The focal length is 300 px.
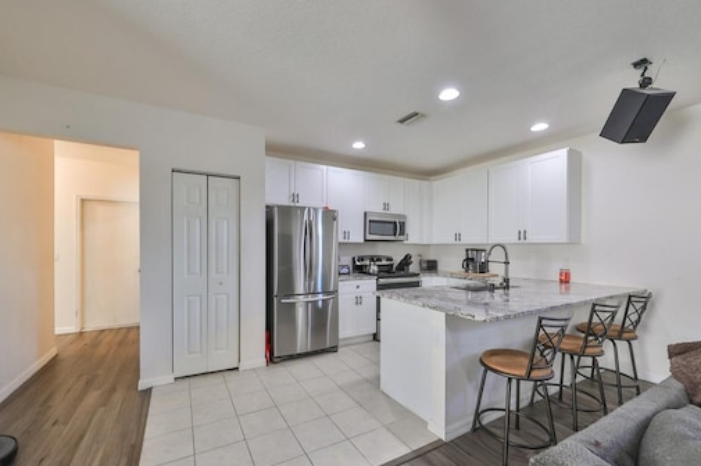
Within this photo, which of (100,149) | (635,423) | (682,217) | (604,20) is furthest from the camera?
(100,149)

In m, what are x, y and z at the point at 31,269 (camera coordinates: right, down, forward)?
(-3.26, 0.38, 2.79)

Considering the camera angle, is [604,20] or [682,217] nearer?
[604,20]

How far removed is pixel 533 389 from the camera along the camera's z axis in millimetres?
2426

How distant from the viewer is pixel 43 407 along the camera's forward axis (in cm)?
223

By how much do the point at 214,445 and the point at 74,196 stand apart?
4.30 m

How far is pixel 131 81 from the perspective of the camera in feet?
7.61

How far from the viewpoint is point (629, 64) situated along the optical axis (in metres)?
2.32

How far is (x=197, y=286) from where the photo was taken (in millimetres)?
2955

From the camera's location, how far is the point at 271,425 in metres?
2.20

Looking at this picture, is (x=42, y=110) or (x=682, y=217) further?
(x=682, y=217)

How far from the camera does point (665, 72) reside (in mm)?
2476

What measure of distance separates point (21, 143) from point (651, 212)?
241 inches

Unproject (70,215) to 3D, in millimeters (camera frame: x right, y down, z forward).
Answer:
(-4113, -245, 4074)

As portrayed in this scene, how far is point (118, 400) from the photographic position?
241 centimetres

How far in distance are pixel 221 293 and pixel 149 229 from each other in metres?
0.94

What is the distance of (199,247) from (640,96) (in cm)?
372

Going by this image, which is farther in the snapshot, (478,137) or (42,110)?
(478,137)

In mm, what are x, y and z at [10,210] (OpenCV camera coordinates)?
(-3089, -202, 2482)

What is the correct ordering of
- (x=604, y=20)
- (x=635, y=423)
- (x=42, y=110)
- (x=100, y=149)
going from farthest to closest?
(x=100, y=149), (x=42, y=110), (x=604, y=20), (x=635, y=423)

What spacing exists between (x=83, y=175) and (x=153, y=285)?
291 cm

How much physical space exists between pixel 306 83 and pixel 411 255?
11.7 ft

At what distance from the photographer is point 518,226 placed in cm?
401
